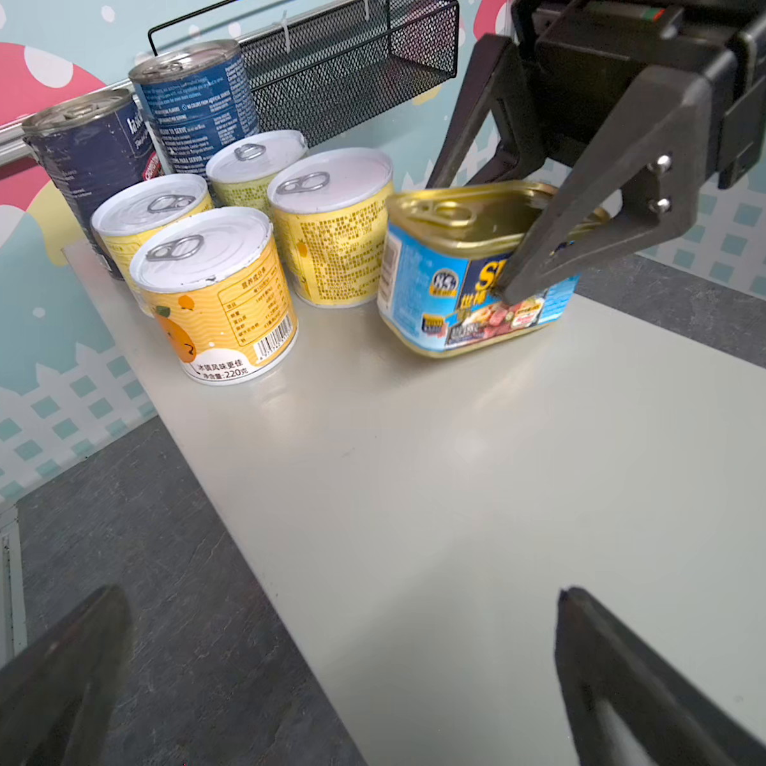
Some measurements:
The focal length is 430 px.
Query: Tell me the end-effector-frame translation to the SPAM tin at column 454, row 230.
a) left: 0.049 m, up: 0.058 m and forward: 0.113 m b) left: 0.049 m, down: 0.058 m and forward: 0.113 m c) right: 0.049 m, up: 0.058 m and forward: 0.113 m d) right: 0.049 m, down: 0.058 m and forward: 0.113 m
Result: c
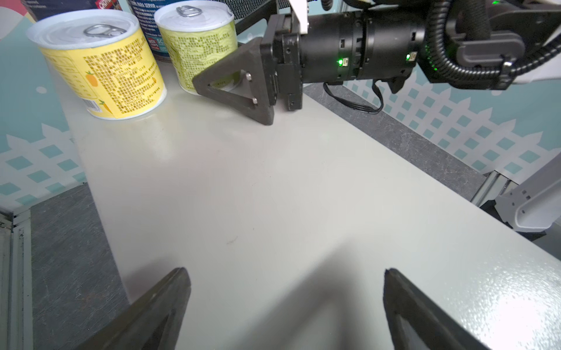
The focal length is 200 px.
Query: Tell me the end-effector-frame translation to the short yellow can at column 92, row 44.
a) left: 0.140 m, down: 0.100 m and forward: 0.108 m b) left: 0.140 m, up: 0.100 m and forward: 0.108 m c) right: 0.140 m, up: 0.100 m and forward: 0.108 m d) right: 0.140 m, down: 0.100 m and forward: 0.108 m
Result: b
